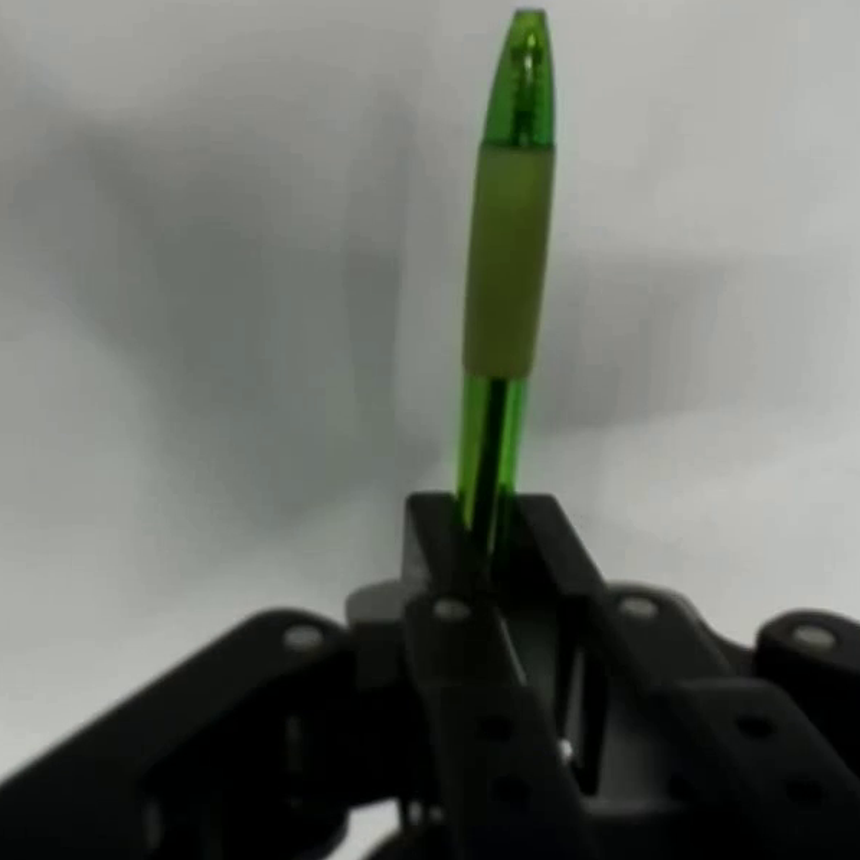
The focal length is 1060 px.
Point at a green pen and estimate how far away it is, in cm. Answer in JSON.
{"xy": [513, 187], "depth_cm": 14.3}
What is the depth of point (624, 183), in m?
0.203
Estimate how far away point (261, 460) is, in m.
0.229
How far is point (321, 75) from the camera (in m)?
0.200
